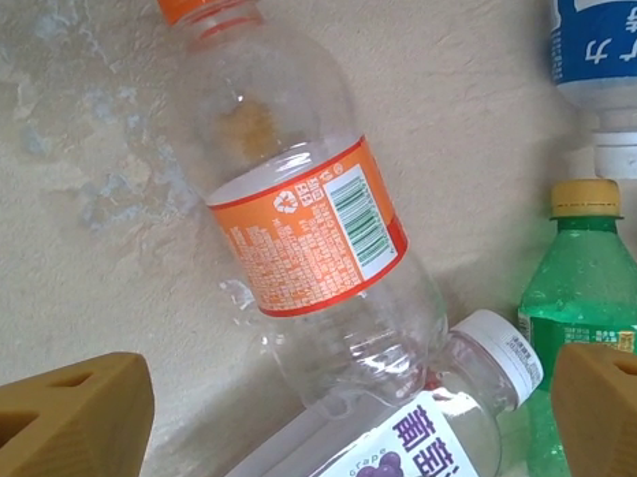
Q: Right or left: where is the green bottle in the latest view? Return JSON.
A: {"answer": "right"}
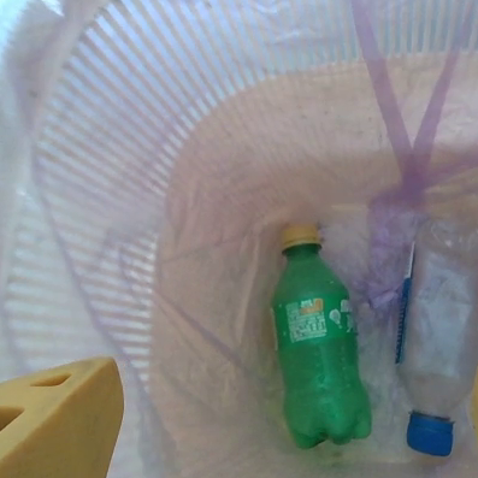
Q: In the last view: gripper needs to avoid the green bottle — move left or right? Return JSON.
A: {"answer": "left"}
